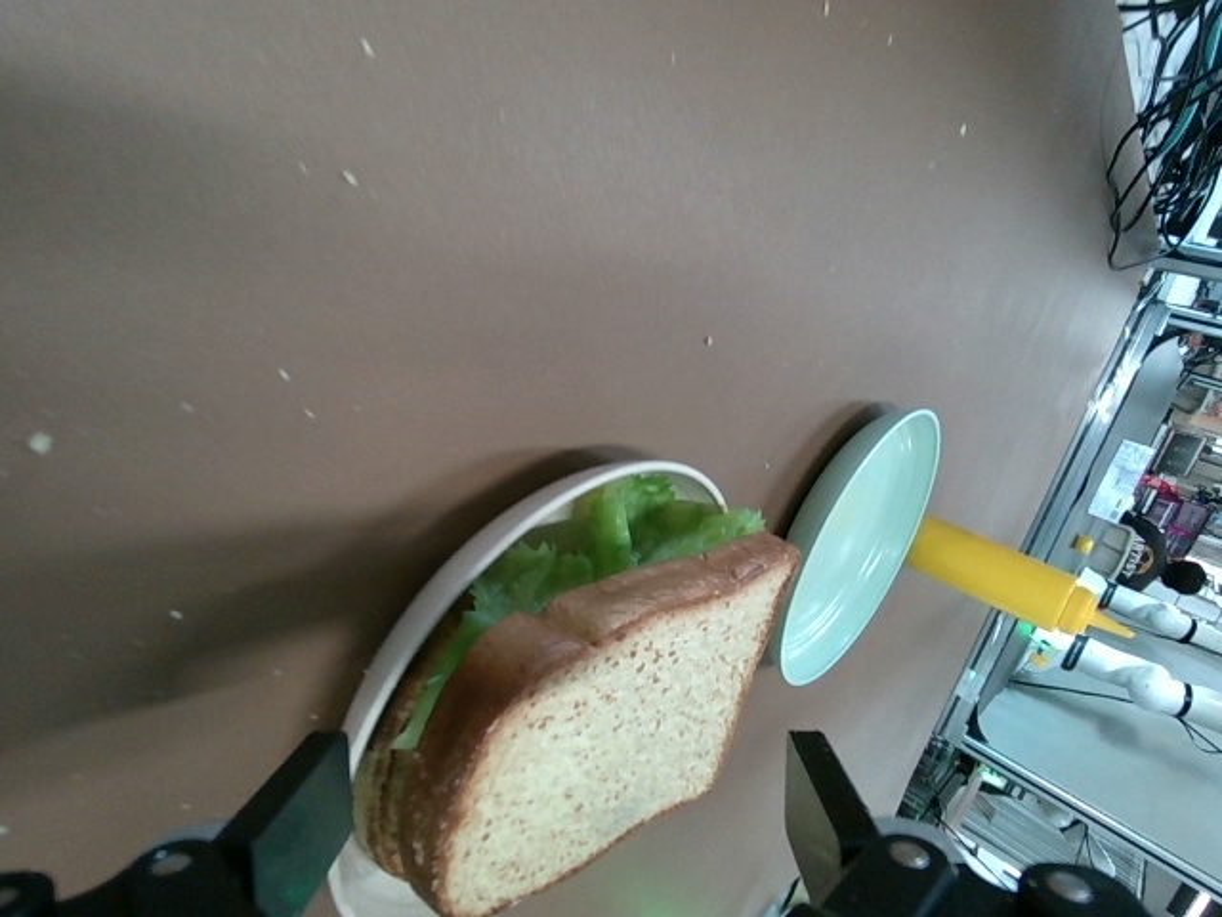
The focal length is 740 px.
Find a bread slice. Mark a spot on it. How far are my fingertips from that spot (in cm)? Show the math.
Where the fingertips would meet: at (571, 747), depth ~ 16.4 cm
Bread slice: at (587, 717), depth ~ 21.5 cm
Forward = object depth - fingertip depth = 21.5 - 16.4 = 5.1 cm
Right of the fingertips ~ 0.1 cm
Down from the fingertips ~ 1.0 cm
Straight-line distance = sqrt(forward**2 + right**2 + down**2) = sqrt(5.1**2 + 0.1**2 + 1.0**2) = 5.2 cm
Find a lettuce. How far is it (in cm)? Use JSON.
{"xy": [631, 524], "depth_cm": 27.6}
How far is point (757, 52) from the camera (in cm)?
25.5
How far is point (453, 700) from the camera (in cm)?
19.5
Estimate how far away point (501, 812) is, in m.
0.204
